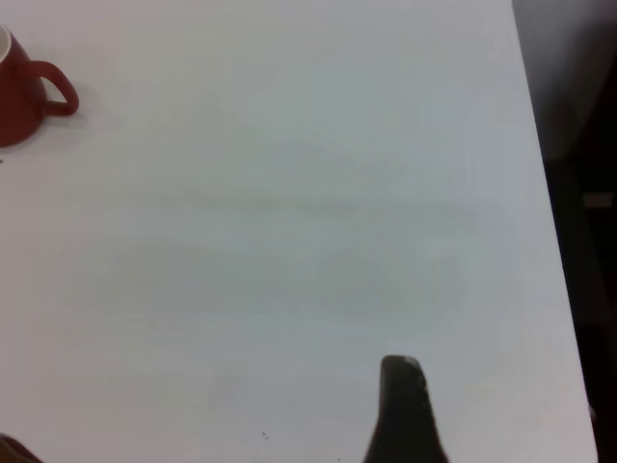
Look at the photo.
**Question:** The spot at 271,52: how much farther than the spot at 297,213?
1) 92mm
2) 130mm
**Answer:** 1

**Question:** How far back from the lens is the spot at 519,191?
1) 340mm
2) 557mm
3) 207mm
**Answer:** 2

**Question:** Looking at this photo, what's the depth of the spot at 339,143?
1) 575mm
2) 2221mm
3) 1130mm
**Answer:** 1

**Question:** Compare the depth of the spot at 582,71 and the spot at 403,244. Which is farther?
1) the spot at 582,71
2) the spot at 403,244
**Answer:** 1

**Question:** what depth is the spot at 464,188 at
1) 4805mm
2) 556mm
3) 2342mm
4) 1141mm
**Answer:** 2

